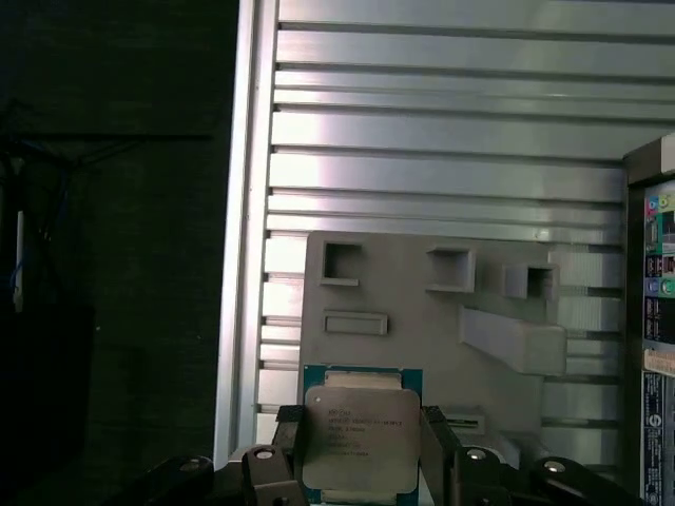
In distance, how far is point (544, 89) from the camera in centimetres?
38.9

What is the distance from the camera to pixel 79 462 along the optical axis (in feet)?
3.915

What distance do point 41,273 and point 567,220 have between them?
1368mm

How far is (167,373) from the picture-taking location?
120.6 cm

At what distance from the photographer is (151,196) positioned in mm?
1235

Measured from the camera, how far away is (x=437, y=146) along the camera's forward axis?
0.388 meters

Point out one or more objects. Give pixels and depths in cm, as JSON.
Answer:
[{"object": "cpu", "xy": [360, 439], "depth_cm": 15.2}]

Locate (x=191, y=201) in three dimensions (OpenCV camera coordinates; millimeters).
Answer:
(-424, -163, 1231)

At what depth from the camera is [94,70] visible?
1.259m

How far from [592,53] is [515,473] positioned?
1.381 ft

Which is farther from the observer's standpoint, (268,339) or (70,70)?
(70,70)

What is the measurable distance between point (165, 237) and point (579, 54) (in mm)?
1121

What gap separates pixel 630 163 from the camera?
0.365m

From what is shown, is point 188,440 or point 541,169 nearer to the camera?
point 541,169

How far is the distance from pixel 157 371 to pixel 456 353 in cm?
106.9

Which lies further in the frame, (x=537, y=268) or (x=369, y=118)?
(x=369, y=118)

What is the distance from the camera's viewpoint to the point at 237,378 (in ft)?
1.266

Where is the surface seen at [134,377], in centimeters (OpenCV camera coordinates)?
(-58.3, 35.0, 120.6)
